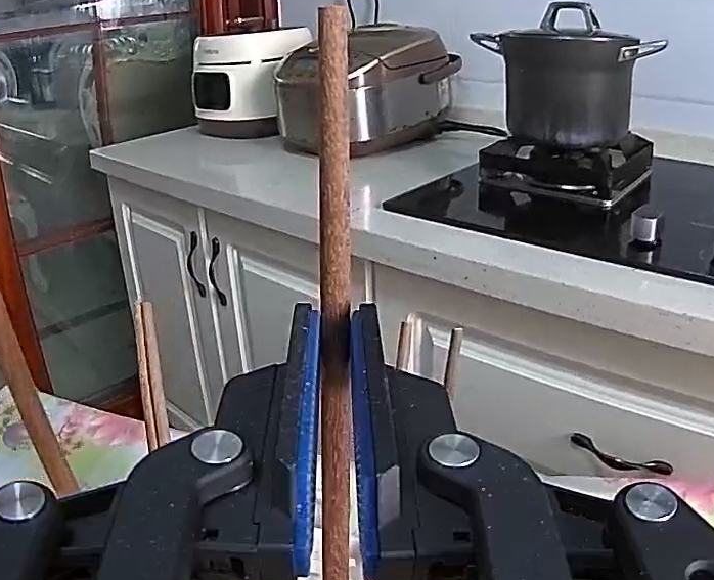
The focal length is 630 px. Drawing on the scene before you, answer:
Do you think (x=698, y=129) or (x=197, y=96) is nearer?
(x=698, y=129)

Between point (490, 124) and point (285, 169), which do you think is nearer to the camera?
point (285, 169)

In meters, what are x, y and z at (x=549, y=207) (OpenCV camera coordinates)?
(0.257, -0.104, 0.811)

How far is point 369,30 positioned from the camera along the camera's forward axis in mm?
1127

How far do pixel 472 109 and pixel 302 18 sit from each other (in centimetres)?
55.8

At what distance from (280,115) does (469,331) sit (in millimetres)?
600

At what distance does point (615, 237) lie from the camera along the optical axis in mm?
702

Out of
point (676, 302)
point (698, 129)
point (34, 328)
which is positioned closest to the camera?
point (676, 302)

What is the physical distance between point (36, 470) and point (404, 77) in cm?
87.1

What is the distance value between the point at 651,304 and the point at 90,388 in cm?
150.0

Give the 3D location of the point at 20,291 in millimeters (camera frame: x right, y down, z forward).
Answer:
(-784, 30, 1341)

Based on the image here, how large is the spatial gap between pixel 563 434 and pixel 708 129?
2.085 ft

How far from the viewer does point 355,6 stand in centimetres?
138.7

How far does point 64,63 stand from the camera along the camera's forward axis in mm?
1319

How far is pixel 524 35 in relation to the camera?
2.564ft

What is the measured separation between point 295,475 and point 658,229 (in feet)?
2.227

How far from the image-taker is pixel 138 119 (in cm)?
152.4

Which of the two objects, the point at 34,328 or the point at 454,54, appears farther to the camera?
the point at 34,328

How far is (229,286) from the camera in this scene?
3.586ft

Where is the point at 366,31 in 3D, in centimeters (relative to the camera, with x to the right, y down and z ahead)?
(2.0, -48.0, 110.9)

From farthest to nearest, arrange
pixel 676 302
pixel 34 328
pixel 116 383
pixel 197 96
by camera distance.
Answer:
pixel 116 383, pixel 34 328, pixel 197 96, pixel 676 302

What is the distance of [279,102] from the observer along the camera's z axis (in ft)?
3.733

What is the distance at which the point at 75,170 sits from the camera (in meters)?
1.431
